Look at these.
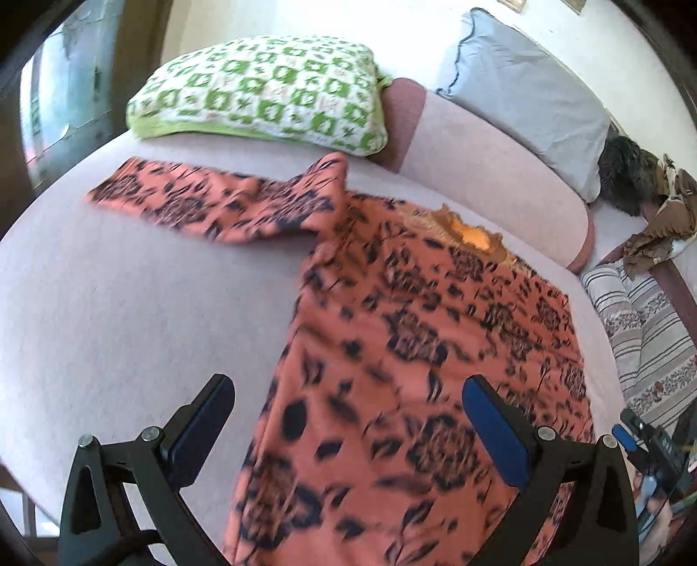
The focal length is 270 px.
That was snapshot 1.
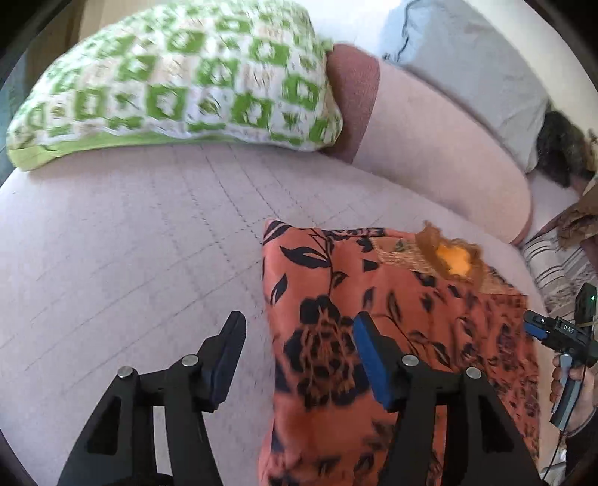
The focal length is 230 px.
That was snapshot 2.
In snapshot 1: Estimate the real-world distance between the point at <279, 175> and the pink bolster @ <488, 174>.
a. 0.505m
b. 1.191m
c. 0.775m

a. 0.505m

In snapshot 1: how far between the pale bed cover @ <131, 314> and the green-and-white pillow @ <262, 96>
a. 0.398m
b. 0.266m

a. 0.398m

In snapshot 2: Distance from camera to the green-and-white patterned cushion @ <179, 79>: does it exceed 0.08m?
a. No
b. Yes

b. Yes

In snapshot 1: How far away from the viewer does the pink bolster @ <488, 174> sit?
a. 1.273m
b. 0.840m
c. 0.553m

c. 0.553m

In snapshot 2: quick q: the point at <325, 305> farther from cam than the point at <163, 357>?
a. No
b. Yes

b. Yes

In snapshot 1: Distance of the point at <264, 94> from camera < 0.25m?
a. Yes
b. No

b. No

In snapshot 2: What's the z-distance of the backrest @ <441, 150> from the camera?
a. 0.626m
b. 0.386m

b. 0.386m

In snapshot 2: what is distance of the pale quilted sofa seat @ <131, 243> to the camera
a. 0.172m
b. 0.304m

a. 0.172m

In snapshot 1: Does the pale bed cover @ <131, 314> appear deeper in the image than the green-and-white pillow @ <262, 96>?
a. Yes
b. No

b. No

